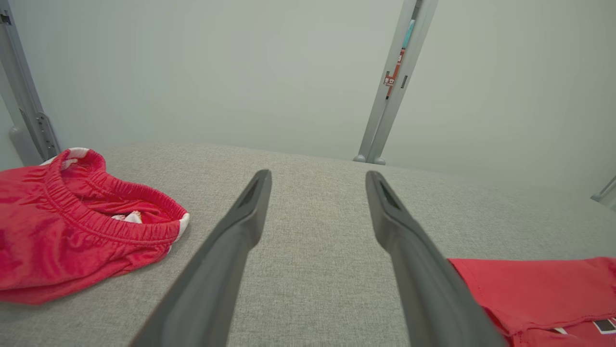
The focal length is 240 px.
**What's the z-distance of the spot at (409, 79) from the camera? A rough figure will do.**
approximately 64cm

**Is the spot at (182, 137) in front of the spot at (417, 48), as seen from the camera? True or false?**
false

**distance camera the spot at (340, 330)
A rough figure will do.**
approximately 18cm

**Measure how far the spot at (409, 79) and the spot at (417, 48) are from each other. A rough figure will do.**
approximately 8cm

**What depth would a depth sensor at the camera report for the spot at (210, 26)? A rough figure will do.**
approximately 57cm

